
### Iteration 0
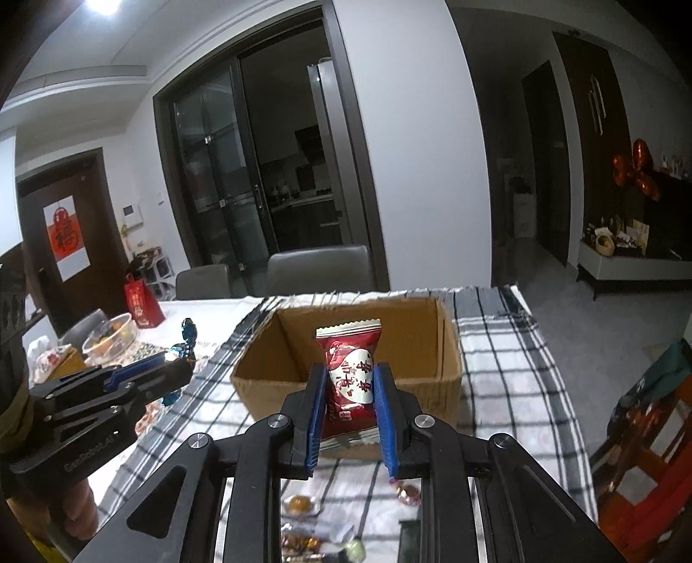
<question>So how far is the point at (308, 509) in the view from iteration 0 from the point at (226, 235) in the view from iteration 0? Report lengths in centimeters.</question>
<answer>193.9 cm</answer>

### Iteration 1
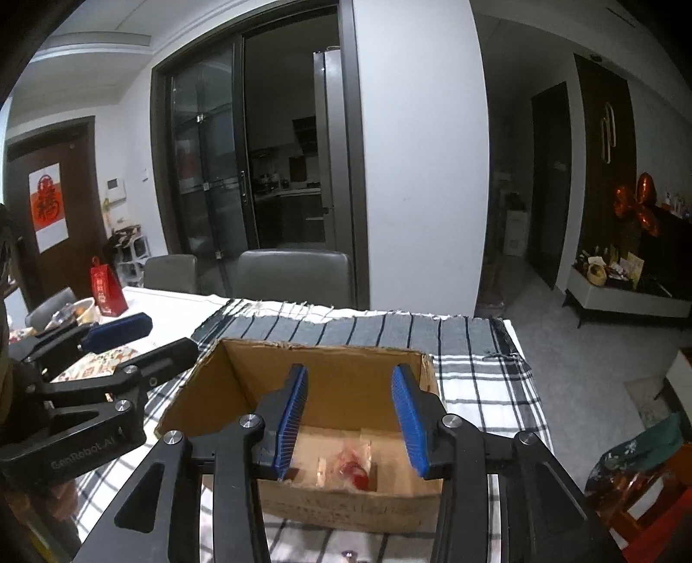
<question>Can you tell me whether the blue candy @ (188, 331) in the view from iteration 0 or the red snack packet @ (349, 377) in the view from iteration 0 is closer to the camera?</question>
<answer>The red snack packet</answer>
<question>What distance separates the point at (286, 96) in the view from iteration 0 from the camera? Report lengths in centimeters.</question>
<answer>282.8 cm</answer>
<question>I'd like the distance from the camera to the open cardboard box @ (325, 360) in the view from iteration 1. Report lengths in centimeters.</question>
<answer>26.7 cm</answer>
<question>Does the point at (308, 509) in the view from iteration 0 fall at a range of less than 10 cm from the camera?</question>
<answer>No</answer>
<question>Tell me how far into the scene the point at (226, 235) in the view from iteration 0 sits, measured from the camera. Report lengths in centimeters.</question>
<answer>180.9 cm</answer>
